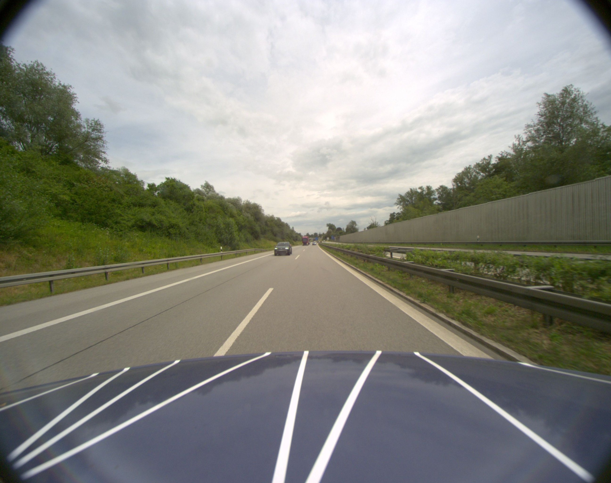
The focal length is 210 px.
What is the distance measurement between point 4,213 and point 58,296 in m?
7.23

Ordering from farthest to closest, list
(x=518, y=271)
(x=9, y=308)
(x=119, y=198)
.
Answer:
(x=119, y=198)
(x=9, y=308)
(x=518, y=271)

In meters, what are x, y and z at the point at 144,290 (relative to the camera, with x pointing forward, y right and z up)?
(8.00, -6.03, -1.74)

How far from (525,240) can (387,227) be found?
106 ft

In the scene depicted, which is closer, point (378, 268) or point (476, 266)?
point (476, 266)

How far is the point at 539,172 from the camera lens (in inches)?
735

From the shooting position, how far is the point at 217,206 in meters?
41.5

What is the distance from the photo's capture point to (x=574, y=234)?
49.1 ft

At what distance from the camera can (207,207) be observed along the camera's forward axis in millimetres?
37741

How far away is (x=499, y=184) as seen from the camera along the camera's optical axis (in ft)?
86.2

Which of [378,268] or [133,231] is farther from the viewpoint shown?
[133,231]

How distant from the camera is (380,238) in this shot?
53.9 m

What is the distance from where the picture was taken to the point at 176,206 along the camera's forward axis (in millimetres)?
28110

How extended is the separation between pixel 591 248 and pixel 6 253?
31775 millimetres

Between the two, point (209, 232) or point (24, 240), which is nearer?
point (24, 240)

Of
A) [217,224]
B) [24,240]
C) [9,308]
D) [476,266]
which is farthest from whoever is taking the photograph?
[217,224]

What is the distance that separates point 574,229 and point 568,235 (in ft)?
1.71

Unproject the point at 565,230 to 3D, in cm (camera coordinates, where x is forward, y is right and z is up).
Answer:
(1544, 1862, 99)

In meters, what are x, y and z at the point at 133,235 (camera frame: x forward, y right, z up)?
(19.21, -15.48, 0.72)

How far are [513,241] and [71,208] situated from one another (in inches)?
1456

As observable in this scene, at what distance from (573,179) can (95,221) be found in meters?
38.5

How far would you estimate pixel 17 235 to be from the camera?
36.5ft

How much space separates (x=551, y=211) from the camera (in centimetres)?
1631
